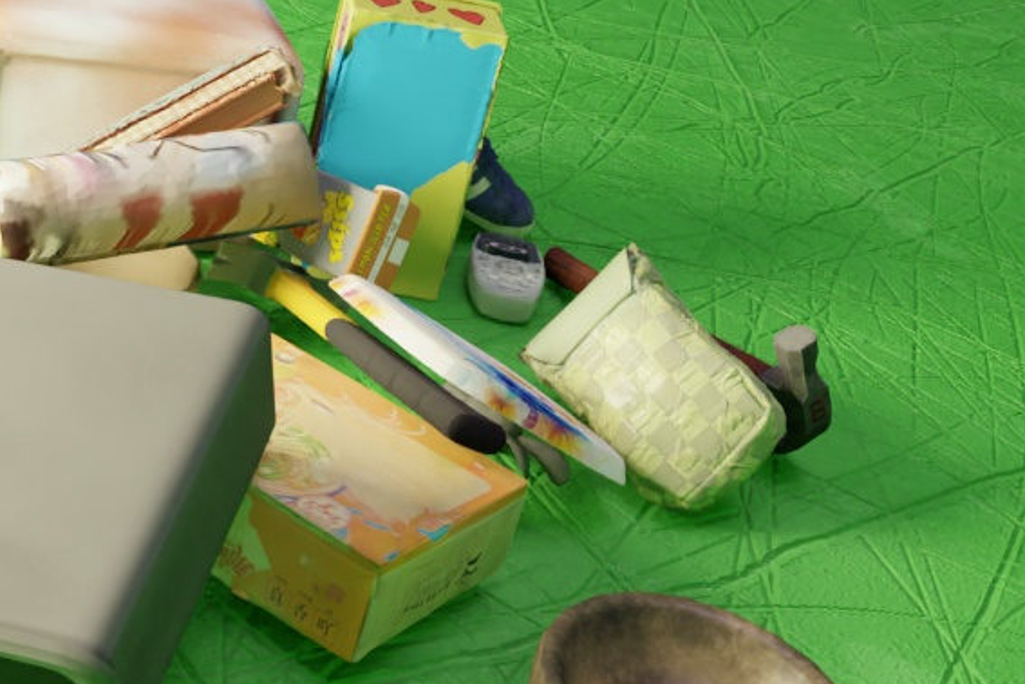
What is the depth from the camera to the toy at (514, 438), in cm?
107.8
